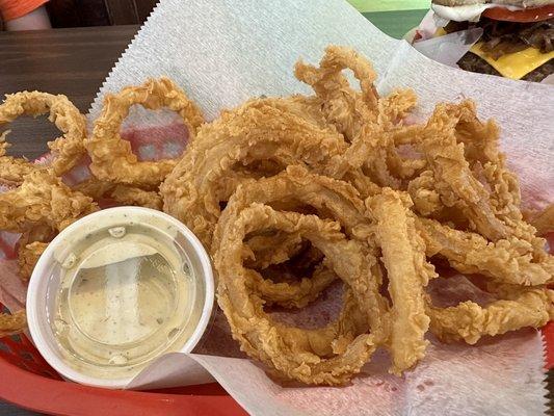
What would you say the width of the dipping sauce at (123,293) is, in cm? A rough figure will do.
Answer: around 6 cm
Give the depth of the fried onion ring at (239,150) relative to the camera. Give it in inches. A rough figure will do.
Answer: around 14 in
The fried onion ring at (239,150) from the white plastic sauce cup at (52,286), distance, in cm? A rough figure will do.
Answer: around 9 cm
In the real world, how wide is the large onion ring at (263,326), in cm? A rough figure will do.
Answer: around 7 cm
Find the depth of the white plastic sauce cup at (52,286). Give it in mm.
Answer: around 347 mm
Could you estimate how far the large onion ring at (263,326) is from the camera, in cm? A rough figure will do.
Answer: around 32 cm
